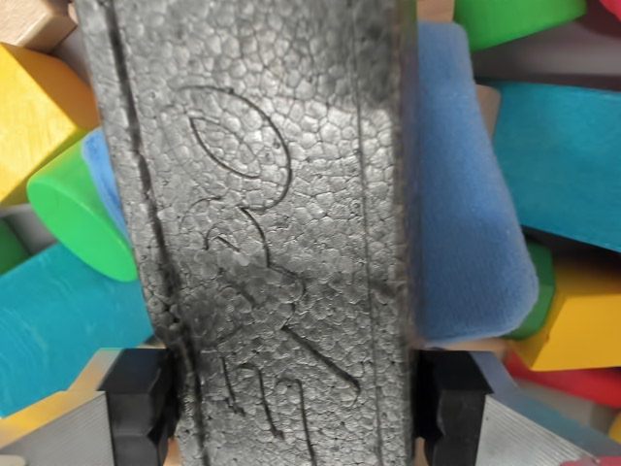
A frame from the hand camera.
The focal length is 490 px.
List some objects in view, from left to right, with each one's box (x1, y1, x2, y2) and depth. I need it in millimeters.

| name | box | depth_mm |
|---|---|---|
| yellow wooden block | [0, 44, 98, 206] | 150 |
| natural wood block | [0, 0, 76, 52] | 155 |
| teal wooden block | [0, 245, 152, 416] | 161 |
| green wooden block | [0, 219, 28, 274] | 190 |
| blue sponge | [82, 128, 128, 237] | 123 |
| blue sponge | [416, 22, 539, 345] | 109 |
| natural wood block | [442, 338, 508, 360] | 191 |
| natural wood block | [475, 84, 501, 138] | 150 |
| teal wooden block | [493, 83, 621, 251] | 150 |
| green wooden block | [506, 243, 555, 340] | 163 |
| red wooden block | [506, 352, 621, 408] | 201 |
| yellow wooden block | [512, 254, 621, 371] | 164 |

